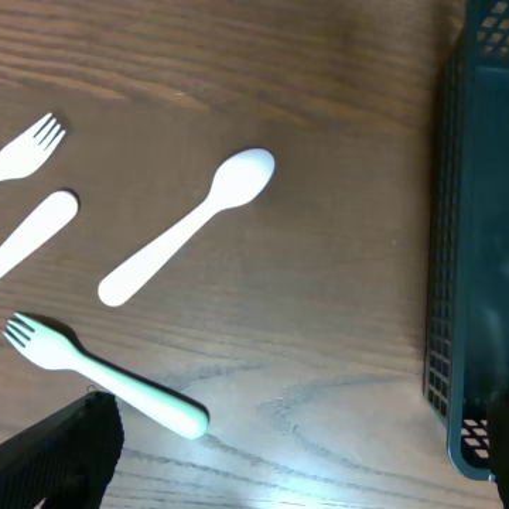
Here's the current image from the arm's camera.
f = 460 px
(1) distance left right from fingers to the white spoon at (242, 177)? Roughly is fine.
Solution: left by 4 centimetres
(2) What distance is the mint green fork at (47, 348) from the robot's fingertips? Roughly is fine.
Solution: around 28 centimetres
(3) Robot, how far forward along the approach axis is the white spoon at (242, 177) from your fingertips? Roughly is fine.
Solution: around 25 centimetres
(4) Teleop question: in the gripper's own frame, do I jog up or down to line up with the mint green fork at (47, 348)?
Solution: down
